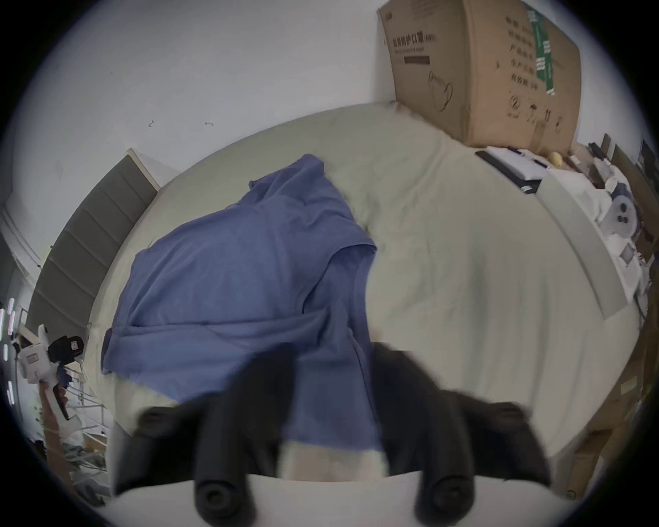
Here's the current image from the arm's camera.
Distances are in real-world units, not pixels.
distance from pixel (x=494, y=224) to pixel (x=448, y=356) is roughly 20 centimetres
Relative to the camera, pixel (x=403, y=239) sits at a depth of 24 centimetres.
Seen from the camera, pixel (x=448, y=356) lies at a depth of 15 centimetres.
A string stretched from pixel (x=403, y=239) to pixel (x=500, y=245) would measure 14 centimetres.
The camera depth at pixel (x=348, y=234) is 25 centimetres.
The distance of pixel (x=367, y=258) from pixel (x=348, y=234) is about 4 centimetres.
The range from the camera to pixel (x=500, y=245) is 20 centimetres.
